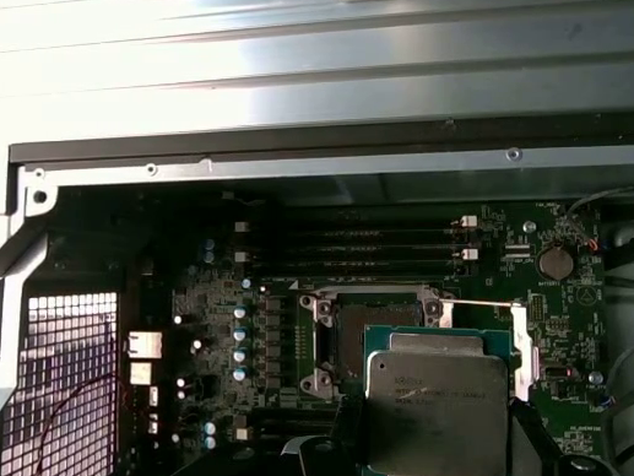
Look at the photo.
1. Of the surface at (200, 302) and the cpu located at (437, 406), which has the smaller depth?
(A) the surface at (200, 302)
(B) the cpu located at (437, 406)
(B)
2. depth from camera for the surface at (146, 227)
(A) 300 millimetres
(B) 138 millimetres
(A)
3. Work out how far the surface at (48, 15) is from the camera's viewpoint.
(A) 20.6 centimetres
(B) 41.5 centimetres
(B)
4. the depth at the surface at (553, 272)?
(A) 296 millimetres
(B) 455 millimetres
(A)
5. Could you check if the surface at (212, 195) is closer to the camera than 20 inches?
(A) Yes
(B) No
(A)
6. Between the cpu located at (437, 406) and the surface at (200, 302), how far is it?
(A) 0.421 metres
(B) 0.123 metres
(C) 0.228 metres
(C)
